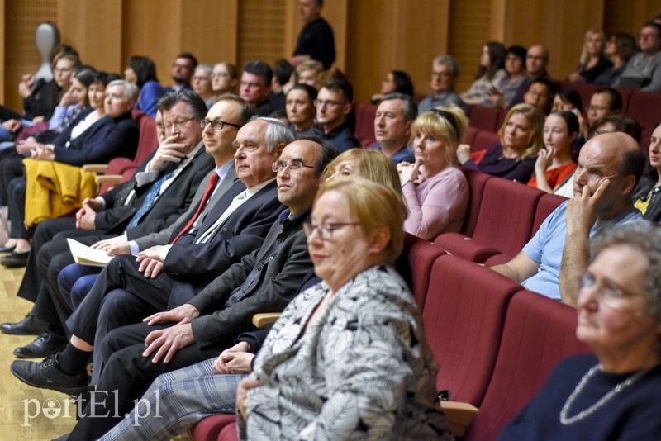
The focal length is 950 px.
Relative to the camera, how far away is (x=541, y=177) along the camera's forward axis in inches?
187

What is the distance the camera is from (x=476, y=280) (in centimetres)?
232

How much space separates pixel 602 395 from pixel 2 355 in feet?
10.6

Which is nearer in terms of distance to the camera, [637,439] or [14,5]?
[637,439]

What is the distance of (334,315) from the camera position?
76.4 inches

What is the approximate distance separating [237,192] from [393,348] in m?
2.00

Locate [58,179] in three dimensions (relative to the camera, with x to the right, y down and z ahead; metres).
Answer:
(-1.64, -0.25, 5.68)

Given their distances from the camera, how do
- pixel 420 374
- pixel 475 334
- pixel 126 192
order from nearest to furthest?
pixel 420 374, pixel 475 334, pixel 126 192

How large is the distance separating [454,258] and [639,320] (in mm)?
894

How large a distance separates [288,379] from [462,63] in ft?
29.0

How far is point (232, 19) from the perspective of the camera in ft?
32.0

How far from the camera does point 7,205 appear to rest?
21.3ft

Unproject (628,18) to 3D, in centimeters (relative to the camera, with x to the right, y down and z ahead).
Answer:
(344, -233, 1092)

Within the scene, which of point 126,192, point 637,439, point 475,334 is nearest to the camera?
point 637,439

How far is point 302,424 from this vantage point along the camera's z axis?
1963 millimetres

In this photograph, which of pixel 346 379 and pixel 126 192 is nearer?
pixel 346 379

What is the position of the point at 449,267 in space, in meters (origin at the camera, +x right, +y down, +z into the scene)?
(0.31, 0.12, 2.45)

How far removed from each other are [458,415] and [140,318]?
1.65 metres

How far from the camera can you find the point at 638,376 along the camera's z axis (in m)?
1.63

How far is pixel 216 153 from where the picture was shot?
4.02 metres

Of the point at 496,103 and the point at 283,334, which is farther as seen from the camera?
the point at 496,103

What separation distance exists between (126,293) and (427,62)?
7.18m

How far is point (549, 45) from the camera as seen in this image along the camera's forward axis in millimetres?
10273
